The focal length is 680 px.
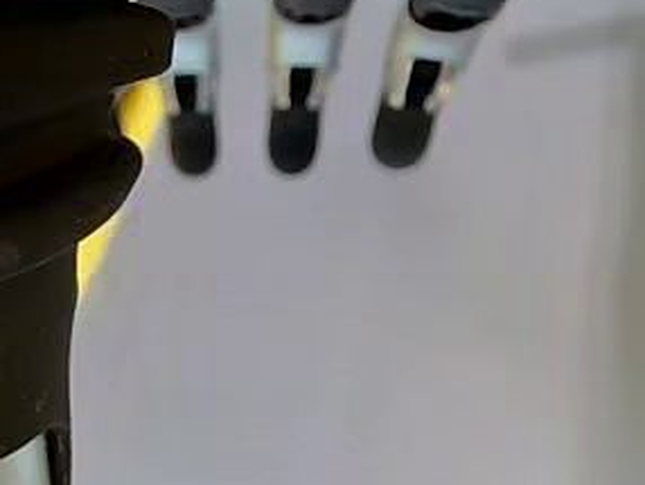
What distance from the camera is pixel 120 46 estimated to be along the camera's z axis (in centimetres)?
6.2

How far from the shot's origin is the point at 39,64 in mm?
53

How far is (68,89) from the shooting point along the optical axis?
0.184 feet

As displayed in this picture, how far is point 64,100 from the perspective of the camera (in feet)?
0.184

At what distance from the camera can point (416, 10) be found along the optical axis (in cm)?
13.1

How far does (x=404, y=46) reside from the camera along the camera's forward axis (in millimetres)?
148

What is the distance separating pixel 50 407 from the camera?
70 millimetres

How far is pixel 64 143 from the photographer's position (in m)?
0.060

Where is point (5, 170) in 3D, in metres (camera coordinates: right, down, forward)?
(-0.027, -0.006, 0.055)

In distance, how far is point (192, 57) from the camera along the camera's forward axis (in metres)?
0.151
